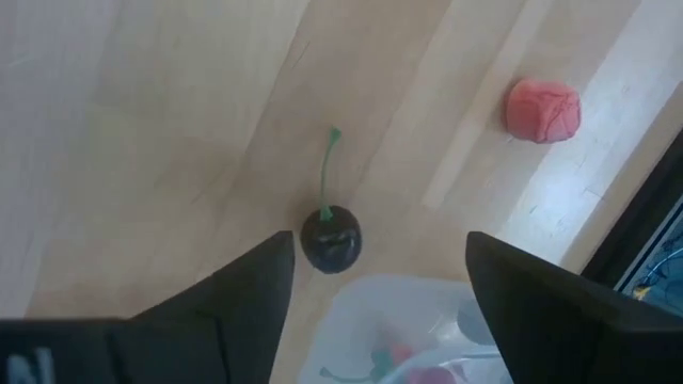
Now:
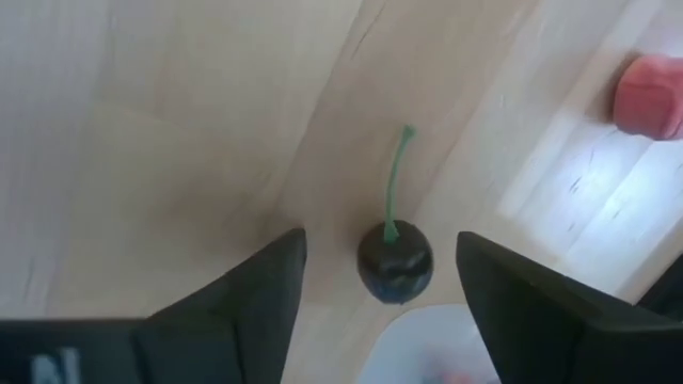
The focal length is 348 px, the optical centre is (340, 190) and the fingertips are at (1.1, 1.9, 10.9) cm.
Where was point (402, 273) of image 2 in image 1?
[335, 244]
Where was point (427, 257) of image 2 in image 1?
[358, 234]
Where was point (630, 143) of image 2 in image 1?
[525, 148]
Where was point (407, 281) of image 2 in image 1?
[339, 250]
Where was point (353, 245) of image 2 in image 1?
[299, 226]
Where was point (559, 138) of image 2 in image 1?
[468, 143]
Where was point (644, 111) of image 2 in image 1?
[525, 121]
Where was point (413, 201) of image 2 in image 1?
[347, 191]
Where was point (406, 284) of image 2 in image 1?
[339, 253]
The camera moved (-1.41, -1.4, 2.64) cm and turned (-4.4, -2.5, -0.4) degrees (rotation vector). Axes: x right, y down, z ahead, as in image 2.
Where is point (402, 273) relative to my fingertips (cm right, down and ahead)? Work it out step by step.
Match in image 1: (335, 244)
Lens distortion: small
With the camera's turn undone = (335, 244) rotated by (4.4, 2.5, 0.4) degrees = (350, 217)
Disparity in y = 217 - 273 = -56 px
Pixels from centre = 217 - 190 = 27 px
Depth = (focal length * move down - pixels from centre * move ahead) / disparity = (348 * (-1.4) - 27 * 2.64) / (-56) = (-487.2 - 71.28) / (-56) = -558.48 / (-56) = 10.0 cm
Right of the camera = (x - centre x) * depth / focal length = (402 - 340) * 10.0 / 348 = 1.8 cm
Down from the camera = (y - centre y) * depth / focal length = (273 - 190) * 10.0 / 348 = 2.4 cm
Offset = (right, down, depth) - fingertips = (1.8, 2.4, 10.0) - (1.1, 1.9, 10.9) = (0.7, 0.5, -0.9) cm
Between the fingers? yes
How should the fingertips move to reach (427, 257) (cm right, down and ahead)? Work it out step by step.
Match in image 1: (358, 234)
Lens distortion: small
With the camera's turn undone = (358, 234) rotated by (4.4, 2.5, 0.4) degrees = (373, 207)
Disparity in x = 373 - 427 = -54 px
Pixels from centre = 373 - 340 = 33 px
Depth = (focal length * move right - pixels from centre * move ahead) / disparity = (348 * (-1.41) - 33 * 2.64) / (-54) = (-490.68 - 87.12) / (-54) = -577.8 / (-54) = 10.7 cm
Right of the camera = (x - centre x) * depth / focal length = (427 - 340) * 10.7 / 348 = 2.7 cm
Down from the camera = (y - centre y) * depth / focal length = (257 - 190) * 10.7 / 348 = 2.1 cm
Offset = (right, down, depth) - fingertips = (2.7, 2.1, 10.7) - (1.1, 1.9, 10.9) = (1.6, 0.2, -0.2) cm
Between the fingers? yes
